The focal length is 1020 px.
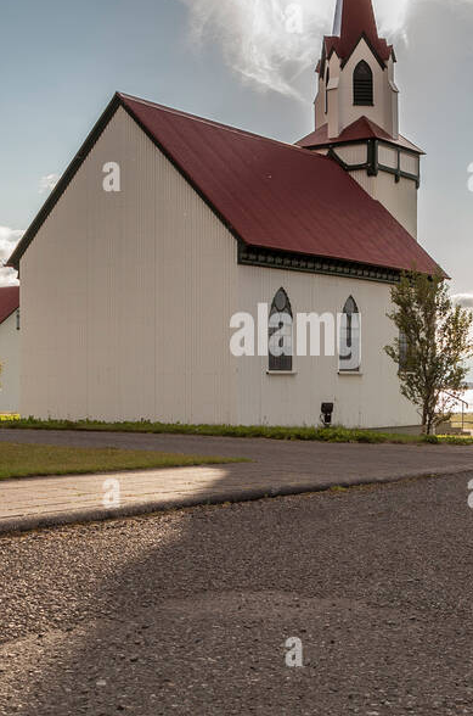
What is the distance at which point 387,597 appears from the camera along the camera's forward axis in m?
6.59

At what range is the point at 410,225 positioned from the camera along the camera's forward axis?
134 ft

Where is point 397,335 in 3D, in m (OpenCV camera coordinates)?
(5.54, -0.77, 34.72)

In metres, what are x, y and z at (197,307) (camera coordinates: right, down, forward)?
(-1.06, -1.40, 28.55)

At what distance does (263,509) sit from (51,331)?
2216 cm

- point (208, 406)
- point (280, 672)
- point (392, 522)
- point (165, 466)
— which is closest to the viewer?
point (280, 672)

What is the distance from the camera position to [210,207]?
28.2 m

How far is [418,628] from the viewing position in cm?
573

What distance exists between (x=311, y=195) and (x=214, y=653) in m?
30.7

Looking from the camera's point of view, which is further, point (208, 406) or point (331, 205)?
point (331, 205)

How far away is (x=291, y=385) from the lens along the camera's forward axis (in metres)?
30.2

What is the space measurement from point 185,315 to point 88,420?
13.6 feet

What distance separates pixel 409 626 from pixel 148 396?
944 inches

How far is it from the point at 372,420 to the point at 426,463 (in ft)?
55.5

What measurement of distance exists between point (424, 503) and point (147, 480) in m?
3.53

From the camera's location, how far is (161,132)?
1197 inches

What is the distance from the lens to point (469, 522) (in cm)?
1002

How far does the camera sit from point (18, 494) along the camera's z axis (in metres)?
11.0

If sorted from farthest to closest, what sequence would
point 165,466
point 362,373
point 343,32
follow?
point 343,32 → point 362,373 → point 165,466

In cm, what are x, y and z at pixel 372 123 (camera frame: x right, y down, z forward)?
(543, -928, 4041)

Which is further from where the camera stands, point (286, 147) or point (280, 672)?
point (286, 147)

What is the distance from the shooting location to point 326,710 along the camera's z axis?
4.30m
